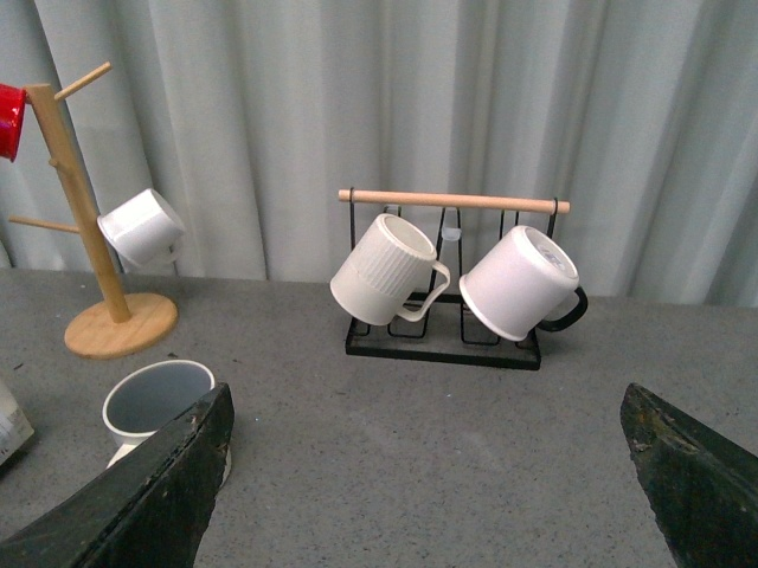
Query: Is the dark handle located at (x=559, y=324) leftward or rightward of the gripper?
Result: That's right.
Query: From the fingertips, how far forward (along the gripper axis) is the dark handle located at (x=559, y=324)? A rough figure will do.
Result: The dark handle located at (x=559, y=324): 347 millimetres.
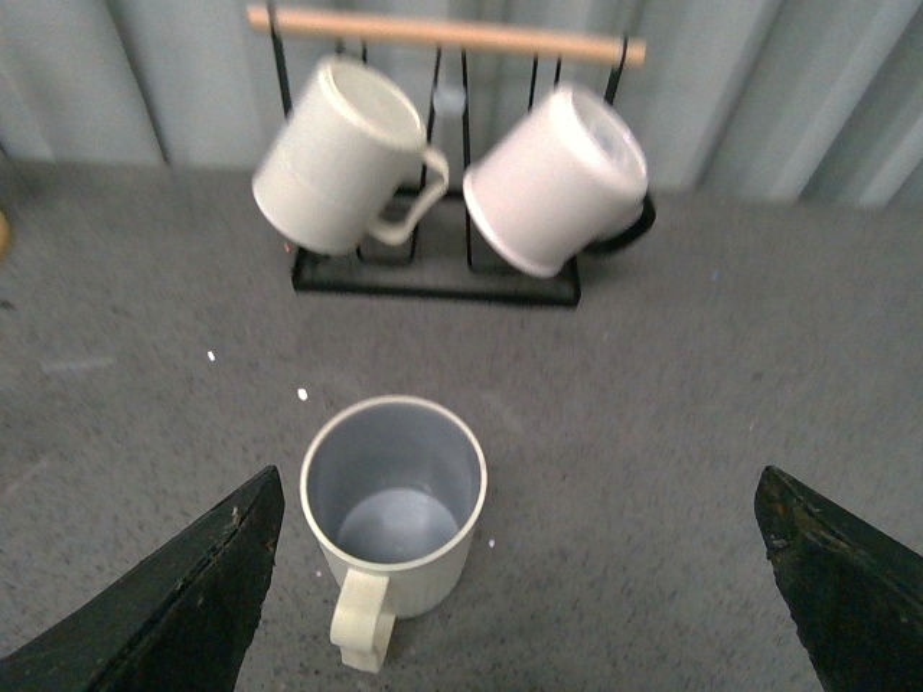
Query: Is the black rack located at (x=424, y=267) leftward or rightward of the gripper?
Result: That's left.
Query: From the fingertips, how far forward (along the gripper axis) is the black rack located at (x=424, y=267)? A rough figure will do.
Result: The black rack located at (x=424, y=267): 364 millimetres.
